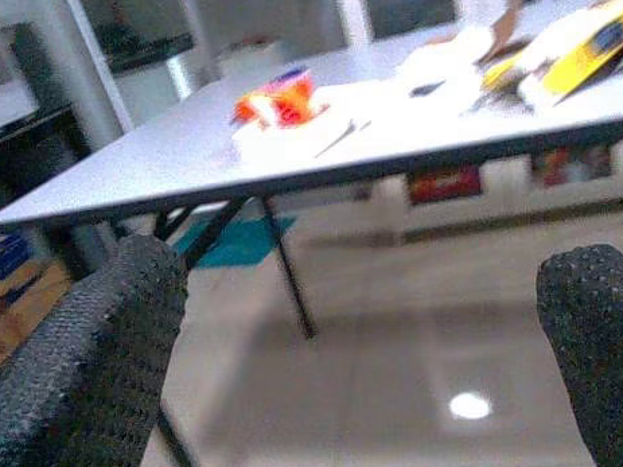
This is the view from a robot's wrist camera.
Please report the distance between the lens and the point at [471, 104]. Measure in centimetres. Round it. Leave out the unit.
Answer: 56
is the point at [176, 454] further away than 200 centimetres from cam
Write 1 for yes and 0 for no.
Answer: 0
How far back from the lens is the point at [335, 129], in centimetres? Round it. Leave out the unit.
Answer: 58
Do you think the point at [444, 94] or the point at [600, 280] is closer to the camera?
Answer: point at [600, 280]
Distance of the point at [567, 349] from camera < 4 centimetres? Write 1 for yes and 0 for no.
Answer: 0
